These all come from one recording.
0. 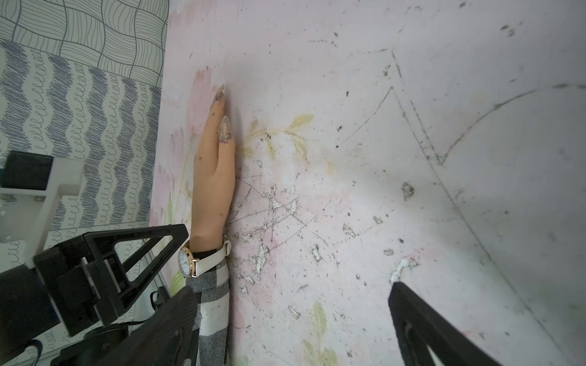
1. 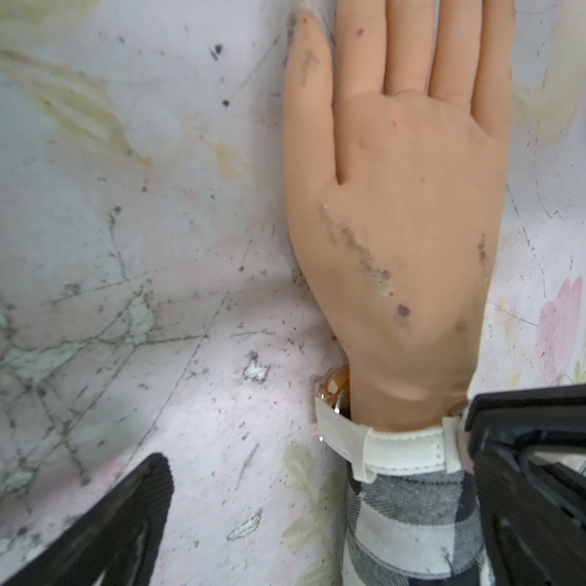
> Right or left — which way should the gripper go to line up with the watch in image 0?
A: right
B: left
B
